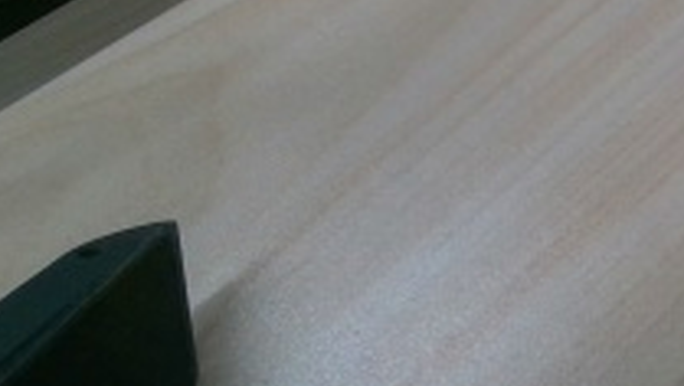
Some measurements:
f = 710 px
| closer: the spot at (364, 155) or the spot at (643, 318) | the spot at (643, 318) |
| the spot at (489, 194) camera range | 14.0 cm |
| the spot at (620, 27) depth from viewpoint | 14.9 cm |
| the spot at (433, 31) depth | 15.6 cm |
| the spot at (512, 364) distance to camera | 12.8 cm |
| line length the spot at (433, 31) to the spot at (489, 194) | 4.1 cm |
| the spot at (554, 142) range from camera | 14.2 cm |
